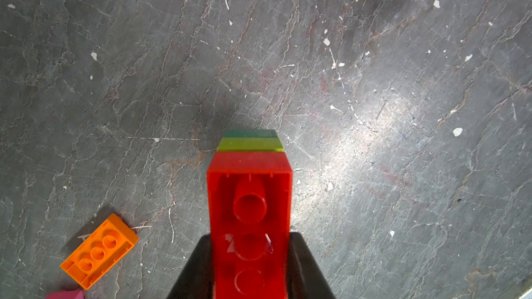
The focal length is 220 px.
Would you mind estimating how wide the orange brick @ (x=112, y=239) is? Measure in inches.
roughly 1.2 inches
